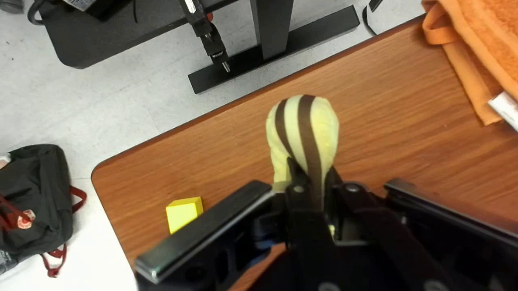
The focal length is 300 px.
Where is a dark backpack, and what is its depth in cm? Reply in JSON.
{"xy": [37, 208], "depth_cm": 102.5}
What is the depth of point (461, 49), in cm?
28.6
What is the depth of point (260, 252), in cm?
12.2
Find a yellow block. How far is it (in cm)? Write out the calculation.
Position in the image: (184, 209)
Edges: (168, 220), (200, 198)
Span in pixels = √((200 − 168)² + (220 − 198)²) = 39 px
Physical span ≈ 3.8 cm
Distance from the camera = focal length × physical span / span in pixels = 300 × 3.8 / 39 = 29.2 cm
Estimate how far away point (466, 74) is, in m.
0.29
